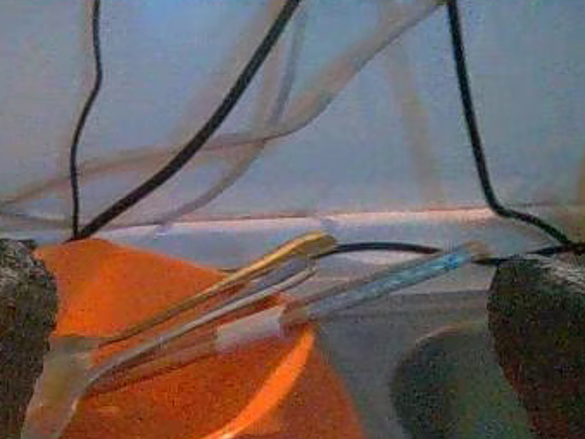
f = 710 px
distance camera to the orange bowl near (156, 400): 0.292m
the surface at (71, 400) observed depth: 0.274m
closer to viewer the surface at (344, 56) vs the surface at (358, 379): The surface at (358, 379)
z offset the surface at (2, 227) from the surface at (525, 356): 0.342m
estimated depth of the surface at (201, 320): 0.295m
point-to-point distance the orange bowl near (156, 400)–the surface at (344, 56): 0.260m
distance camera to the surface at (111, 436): 0.282m
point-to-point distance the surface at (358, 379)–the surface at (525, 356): 0.292m
